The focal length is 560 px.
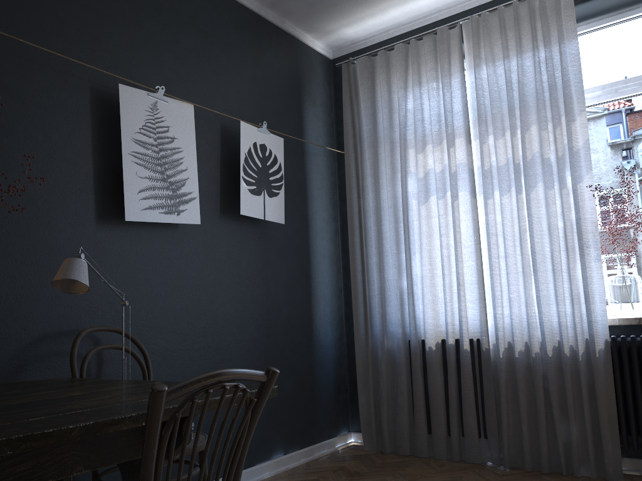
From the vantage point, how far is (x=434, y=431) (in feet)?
11.5

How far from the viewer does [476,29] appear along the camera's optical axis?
3504 millimetres

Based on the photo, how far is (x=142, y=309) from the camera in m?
2.71

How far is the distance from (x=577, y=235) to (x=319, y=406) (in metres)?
1.97

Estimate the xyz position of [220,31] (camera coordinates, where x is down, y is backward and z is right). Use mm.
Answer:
(-1329, -3390, -614)

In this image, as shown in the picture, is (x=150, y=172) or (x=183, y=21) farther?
(x=183, y=21)

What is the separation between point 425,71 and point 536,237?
1.38 metres

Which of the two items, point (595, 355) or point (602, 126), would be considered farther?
point (602, 126)

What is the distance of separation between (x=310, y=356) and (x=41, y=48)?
2.40 meters

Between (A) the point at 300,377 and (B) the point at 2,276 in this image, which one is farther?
(A) the point at 300,377

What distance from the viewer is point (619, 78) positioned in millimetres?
3396

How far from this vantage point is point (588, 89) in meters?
3.47

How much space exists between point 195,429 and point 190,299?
26.7 inches

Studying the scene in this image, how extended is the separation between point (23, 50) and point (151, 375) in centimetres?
151

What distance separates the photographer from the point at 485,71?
137 inches

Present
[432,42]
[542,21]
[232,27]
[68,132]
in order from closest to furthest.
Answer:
[68,132] < [542,21] < [232,27] < [432,42]

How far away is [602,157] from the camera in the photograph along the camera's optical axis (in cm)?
342

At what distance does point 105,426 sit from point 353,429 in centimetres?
314

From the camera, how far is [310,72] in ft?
13.6

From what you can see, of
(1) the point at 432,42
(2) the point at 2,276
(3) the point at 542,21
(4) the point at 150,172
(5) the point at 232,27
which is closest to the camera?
(2) the point at 2,276

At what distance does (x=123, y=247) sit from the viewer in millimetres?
2665

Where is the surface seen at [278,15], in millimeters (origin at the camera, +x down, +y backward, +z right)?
(-1618, -3839, -297)

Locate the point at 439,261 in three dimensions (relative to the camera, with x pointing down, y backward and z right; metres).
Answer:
(0.08, -3.61, 0.77)
